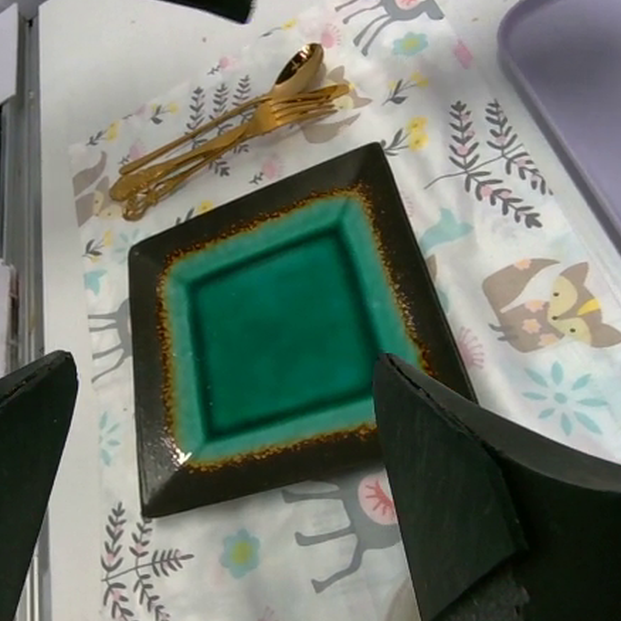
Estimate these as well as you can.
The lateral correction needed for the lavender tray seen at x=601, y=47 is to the right.
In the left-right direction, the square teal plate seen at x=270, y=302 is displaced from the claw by 21 mm to the right.
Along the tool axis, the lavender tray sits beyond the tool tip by 268 mm.
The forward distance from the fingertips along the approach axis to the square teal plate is 159 mm.
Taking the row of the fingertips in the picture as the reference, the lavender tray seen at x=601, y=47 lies above it.
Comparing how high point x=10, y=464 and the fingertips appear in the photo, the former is lower.
